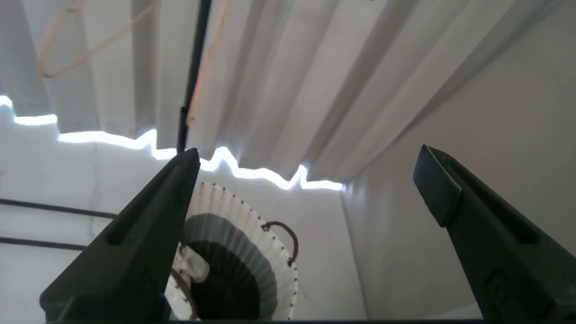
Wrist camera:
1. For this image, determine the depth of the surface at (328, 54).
1049 mm
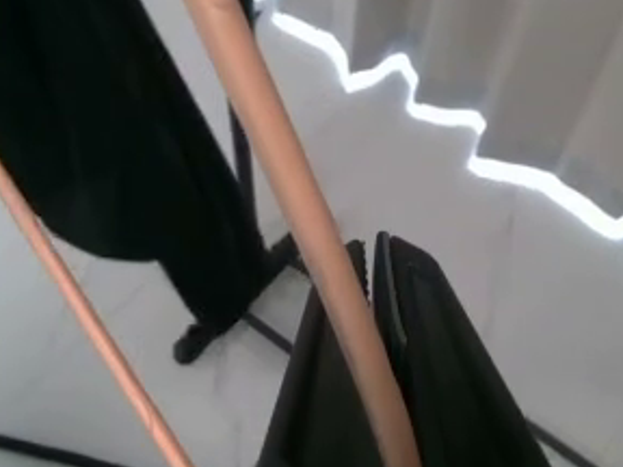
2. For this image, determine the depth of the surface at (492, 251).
1338 mm
